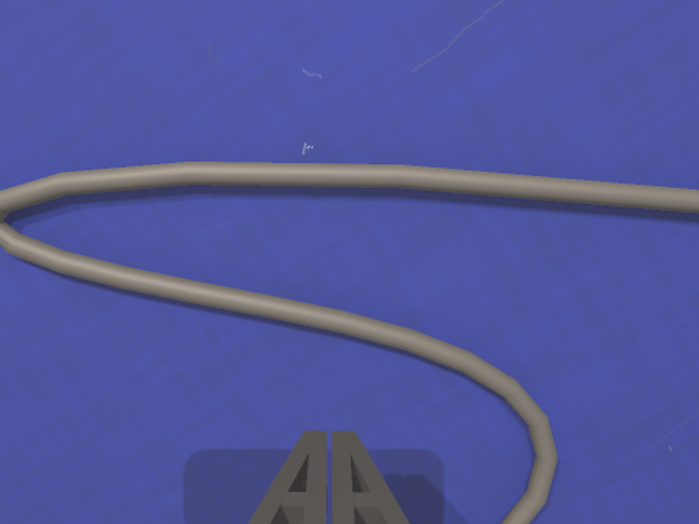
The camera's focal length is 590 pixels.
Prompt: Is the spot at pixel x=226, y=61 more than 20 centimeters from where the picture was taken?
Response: No

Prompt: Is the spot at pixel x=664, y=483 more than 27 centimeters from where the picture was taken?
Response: No

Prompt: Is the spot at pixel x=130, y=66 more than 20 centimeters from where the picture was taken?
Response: No

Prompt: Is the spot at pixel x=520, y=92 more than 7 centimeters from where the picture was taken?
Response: Yes

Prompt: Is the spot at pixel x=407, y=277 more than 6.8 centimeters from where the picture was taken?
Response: Yes

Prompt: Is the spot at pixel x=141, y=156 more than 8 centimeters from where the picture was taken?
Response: Yes

